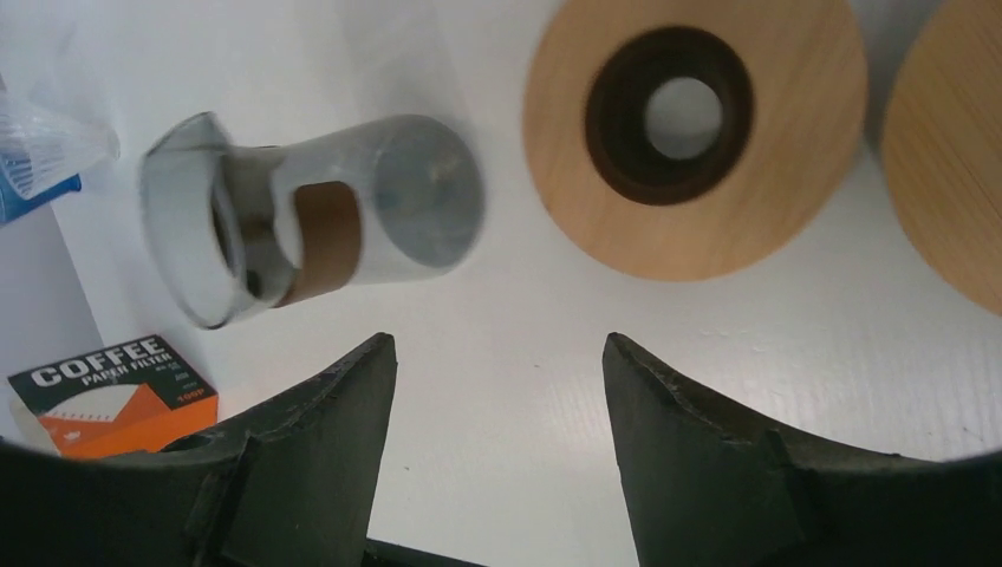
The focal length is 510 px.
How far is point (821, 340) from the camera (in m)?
0.192
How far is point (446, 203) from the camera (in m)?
0.282
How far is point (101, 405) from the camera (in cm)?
47.4
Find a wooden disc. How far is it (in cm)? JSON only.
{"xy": [672, 219], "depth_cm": 18.8}
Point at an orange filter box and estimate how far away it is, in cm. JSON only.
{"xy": [123, 398], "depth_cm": 48.8}
